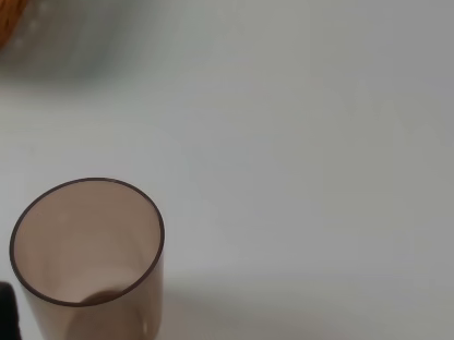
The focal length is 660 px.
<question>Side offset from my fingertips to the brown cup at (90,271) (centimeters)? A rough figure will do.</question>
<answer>Left 10 centimeters</answer>
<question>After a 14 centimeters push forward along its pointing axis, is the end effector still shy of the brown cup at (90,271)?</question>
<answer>Yes</answer>
